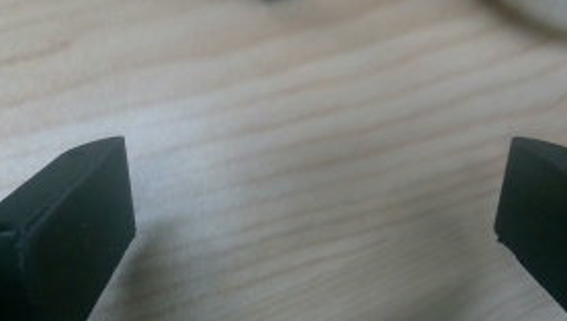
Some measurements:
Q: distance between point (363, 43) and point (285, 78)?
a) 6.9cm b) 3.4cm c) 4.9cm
b
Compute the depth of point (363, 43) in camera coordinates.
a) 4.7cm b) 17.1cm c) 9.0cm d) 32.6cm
b
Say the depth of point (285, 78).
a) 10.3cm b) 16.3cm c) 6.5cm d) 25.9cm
b
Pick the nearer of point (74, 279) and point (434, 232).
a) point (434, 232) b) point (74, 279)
b
